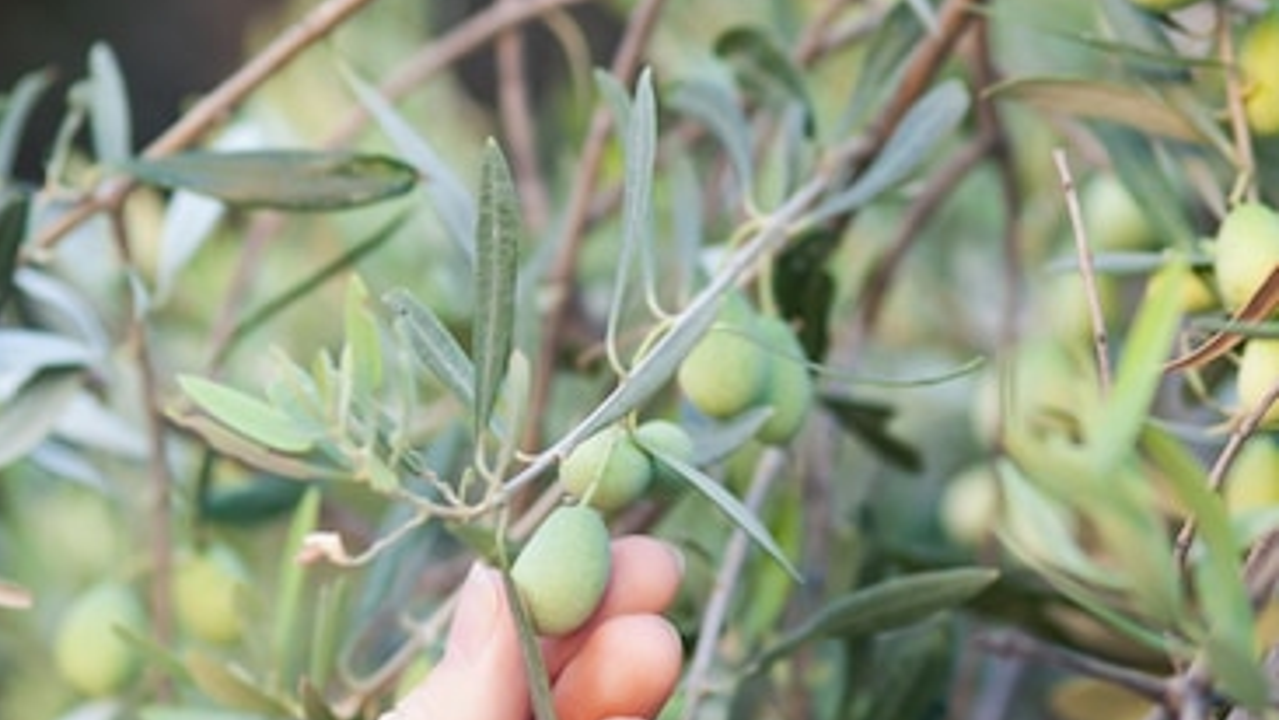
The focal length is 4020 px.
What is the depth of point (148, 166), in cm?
76.7
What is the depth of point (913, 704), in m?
0.770
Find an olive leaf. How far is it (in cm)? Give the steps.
Location: (494, 281)
Opposite edges: (483, 435), (497, 145)
Size in the image = √((497 − 483)² + (435 − 145)²) = 290 px
Actual size ≈ 4.6 cm
Depth = focal length × actual size ÷ size in the image = 4020 × 4.6 ÷ 290 = 63.8 cm
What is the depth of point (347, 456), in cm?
64.4
